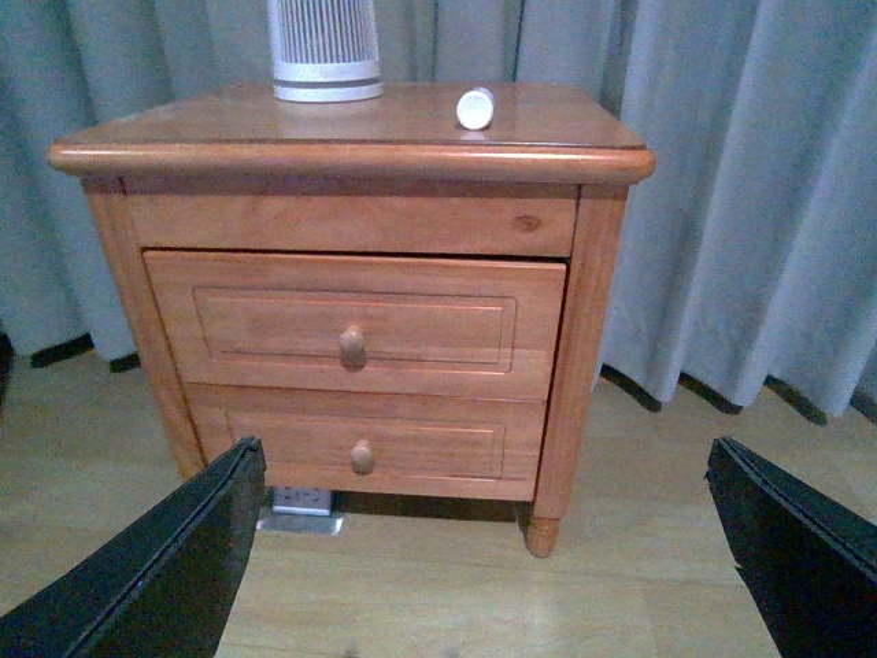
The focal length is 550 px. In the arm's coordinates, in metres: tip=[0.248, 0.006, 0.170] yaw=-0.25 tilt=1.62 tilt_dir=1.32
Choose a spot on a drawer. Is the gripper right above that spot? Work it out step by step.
Drawer: at (354, 328)
Going straight down, the gripper lands: below the picture
Error right in the picture ≈ -0.094 m
Error up in the picture ≈ 0.383 m
Picture right, in the arm's axes = (cos(yaw), sin(yaw)) = (cos(-0.25), sin(-0.25)) = (0.969, -0.247)
Picture up, in the arm's axes = (-sin(yaw), cos(yaw)) = (0.247, 0.969)
Move = error right × picture right + error up × picture up = -0.094 × (0.969, -0.247) + 0.383 × (0.247, 0.969) = (0.004, 0.394) m
Goal = tip + move = (0.248, 0.006) + (0.004, 0.394) = (0.252, 0.400) m
Distance to move = √(0.004² + 0.394²) = 0.394 m
Lined up (within 0.02 m)? 0.394 ≥ 0.02, so no
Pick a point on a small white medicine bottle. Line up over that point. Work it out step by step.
Small white medicine bottle: at (476, 108)
Going straight down, the gripper lands: below the picture
Error right in the picture ≈ 0.024 m
Error up in the picture ≈ 0.420 m
Picture right, in the arm's axes = (cos(yaw), sin(yaw)) = (cos(-0.25), sin(-0.25)) = (0.969, -0.247)
Picture up, in the arm's axes = (-sin(yaw), cos(yaw)) = (0.247, 0.969)
Move = error right × picture right + error up × picture up = 0.024 × (0.969, -0.247) + 0.420 × (0.247, 0.969) = (0.127, 0.401) m
Goal = tip + move = (0.248, 0.006) + (0.127, 0.401) = (0.375, 0.407) m
Distance to move = √(0.127² + 0.401²) = 0.421 m
Lined up already (within 0.02 m)? 0.421 ≥ 0.02, so no
